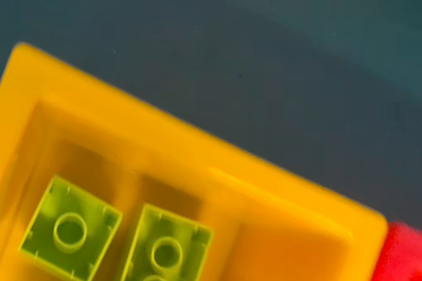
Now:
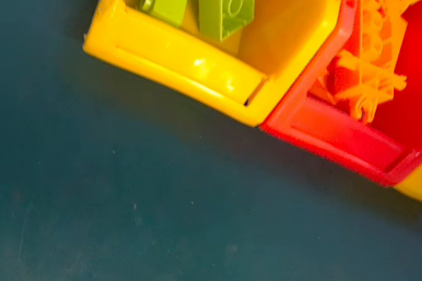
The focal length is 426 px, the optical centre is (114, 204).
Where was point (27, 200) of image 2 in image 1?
out of view
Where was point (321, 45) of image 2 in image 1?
out of view
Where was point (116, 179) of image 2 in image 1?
out of view
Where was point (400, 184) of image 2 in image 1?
out of view
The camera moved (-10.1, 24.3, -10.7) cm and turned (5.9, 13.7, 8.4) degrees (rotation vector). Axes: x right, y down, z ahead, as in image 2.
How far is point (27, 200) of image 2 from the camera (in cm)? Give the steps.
In image 1: out of view, so can't triangulate
Estimated depth ≈ 24.4 cm
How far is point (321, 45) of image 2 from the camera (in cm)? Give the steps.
In image 1: out of view, so can't triangulate
Estimated depth ≈ 23.1 cm
